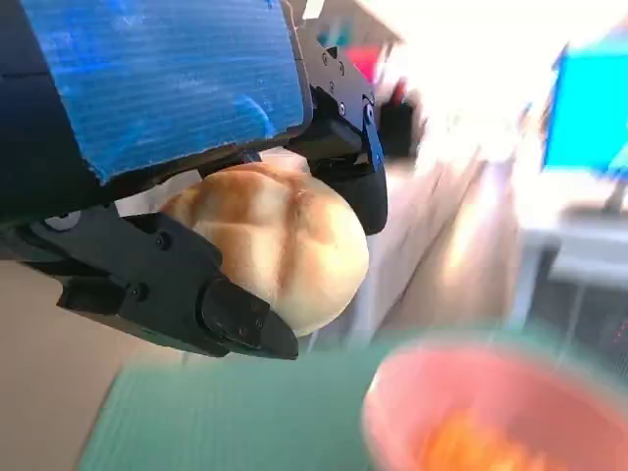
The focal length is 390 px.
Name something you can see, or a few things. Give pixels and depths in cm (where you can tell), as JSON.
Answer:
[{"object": "bun", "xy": [275, 241]}, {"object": "bowl", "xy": [491, 413], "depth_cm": 33.1}]

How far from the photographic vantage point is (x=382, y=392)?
0.309 m

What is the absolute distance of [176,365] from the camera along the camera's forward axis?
45.7 cm

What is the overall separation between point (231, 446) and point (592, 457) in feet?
0.925

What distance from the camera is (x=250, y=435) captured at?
36.0cm

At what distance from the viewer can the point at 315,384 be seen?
1.424 ft

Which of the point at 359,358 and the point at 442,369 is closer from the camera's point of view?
the point at 442,369

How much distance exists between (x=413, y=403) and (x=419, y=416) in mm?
11

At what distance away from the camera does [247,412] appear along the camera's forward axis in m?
0.387

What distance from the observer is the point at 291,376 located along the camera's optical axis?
44.6 cm

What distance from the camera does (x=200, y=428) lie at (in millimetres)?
365

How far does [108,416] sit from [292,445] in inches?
7.28

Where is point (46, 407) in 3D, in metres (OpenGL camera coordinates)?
(-0.269, -0.172, -0.385)

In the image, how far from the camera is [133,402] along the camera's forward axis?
1.291 ft

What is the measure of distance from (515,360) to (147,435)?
0.336 meters

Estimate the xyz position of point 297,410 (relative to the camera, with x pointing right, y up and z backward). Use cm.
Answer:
(-1.5, -17.7, -39.3)

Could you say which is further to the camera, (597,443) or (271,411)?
(271,411)
